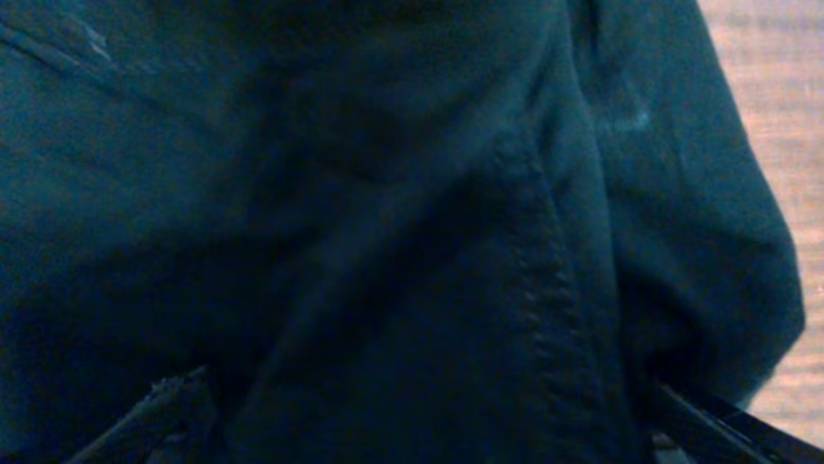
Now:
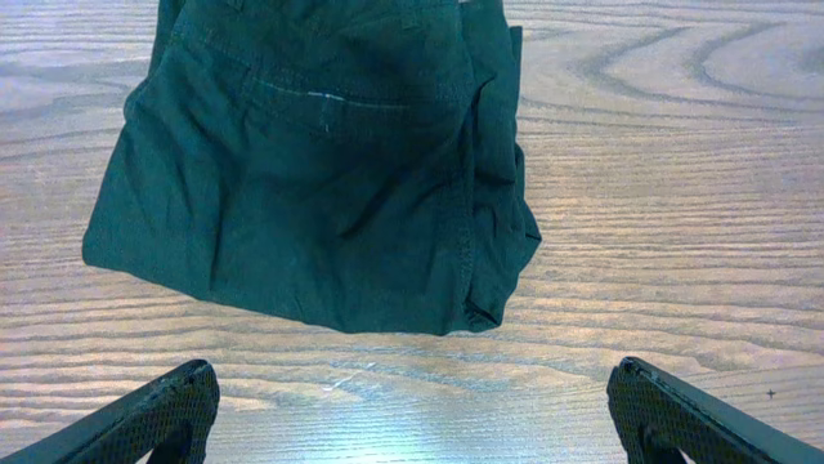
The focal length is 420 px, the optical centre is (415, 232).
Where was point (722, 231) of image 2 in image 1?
out of view
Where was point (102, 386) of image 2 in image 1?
out of view
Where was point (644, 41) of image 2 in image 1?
out of view
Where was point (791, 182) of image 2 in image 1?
out of view
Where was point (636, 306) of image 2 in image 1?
out of view
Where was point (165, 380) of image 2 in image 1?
on the gripper
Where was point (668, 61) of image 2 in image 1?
out of view
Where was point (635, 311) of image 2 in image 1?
out of view
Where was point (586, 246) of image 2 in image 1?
out of view
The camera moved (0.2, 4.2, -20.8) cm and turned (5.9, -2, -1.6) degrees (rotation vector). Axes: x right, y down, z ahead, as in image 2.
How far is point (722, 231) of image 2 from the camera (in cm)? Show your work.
In image 1: out of view, so can't triangulate
Depth ≈ 32.8 cm
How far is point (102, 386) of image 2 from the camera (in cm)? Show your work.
In image 1: out of view, so can't triangulate
Depth ≈ 28.8 cm
